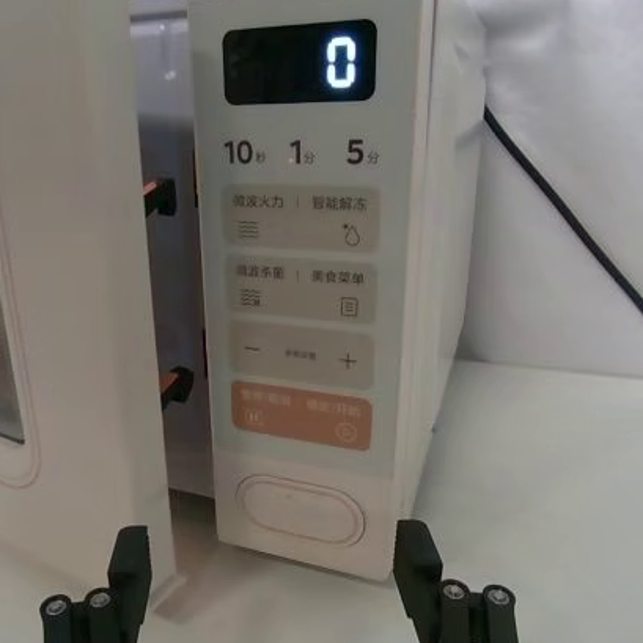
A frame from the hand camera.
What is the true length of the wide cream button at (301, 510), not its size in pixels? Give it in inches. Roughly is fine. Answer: 2 in.
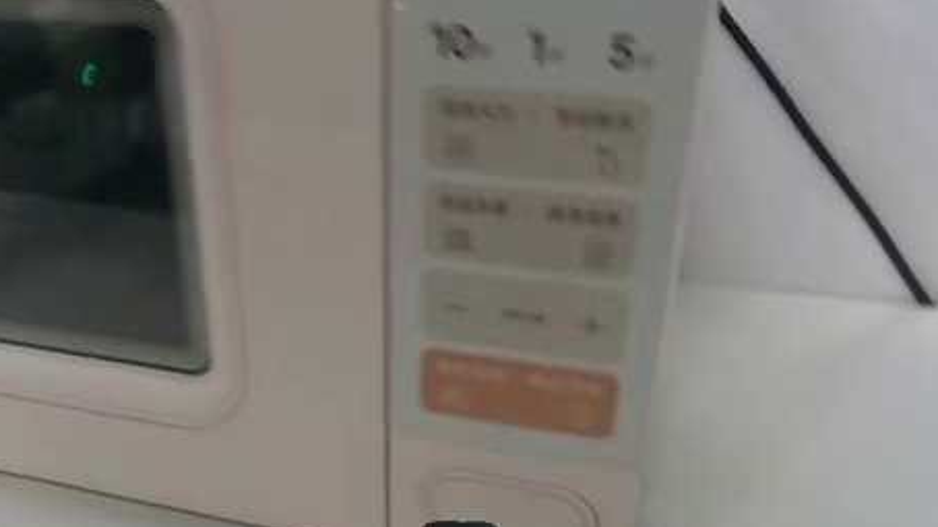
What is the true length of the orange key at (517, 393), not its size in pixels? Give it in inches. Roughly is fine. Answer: 2 in.
